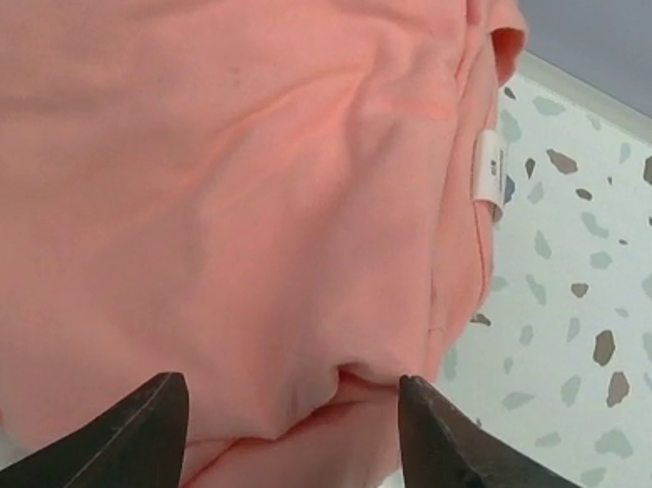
depth check: the surface at x=535, y=141 vs the surface at x=62, y=191, which is farther Answer: The surface at x=535, y=141 is more distant.
depth check: the surface at x=595, y=370 vs the surface at x=132, y=306, which is farther Answer: The surface at x=595, y=370 is more distant.
depth check: the surface at x=32, y=368 vs the surface at x=621, y=483, which is farther Answer: The surface at x=621, y=483 is more distant.
What's the z-distance of the surface at x=181, y=159 from the camera? Answer: 20.7cm from the camera.
Find the distance between the surface at x=595, y=370 and the surface at x=621, y=483. Answer: roughly 6.0cm
how far the surface at x=181, y=159 from the surface at x=32, y=368 Answer: It comes to 8.1cm.
